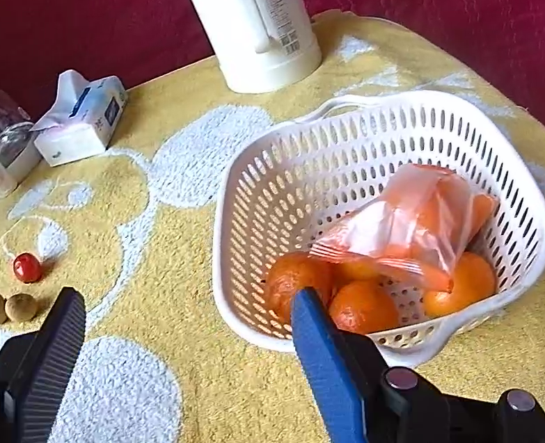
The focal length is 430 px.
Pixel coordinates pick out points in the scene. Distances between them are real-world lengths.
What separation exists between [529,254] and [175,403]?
20.9 cm

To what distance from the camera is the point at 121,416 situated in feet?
0.770

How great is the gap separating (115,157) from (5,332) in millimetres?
237

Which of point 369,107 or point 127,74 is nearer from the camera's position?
point 369,107

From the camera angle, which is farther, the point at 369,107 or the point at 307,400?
the point at 369,107

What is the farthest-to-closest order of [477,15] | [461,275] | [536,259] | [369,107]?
[477,15] > [369,107] > [461,275] > [536,259]

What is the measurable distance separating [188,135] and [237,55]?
0.108m

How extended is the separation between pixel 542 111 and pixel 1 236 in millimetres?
1224

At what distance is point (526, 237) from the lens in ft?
0.612

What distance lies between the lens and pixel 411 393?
0.080 meters

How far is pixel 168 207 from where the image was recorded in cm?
37.6

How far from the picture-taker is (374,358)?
0.309ft

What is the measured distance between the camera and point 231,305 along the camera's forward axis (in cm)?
19.3

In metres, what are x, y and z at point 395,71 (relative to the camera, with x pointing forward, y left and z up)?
(0.423, -0.136, 0.155)

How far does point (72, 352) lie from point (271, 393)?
0.487ft

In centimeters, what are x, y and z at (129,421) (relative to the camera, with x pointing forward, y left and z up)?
(23.2, 8.2, -12.5)

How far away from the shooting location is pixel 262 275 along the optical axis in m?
0.248

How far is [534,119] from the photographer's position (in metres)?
0.323

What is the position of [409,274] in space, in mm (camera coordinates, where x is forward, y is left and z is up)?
(194, -65, -25)

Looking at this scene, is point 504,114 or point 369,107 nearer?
point 369,107

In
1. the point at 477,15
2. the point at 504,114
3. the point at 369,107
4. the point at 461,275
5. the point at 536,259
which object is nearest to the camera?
the point at 536,259

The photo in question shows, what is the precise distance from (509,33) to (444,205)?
966 mm

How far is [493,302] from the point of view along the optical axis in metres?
0.151
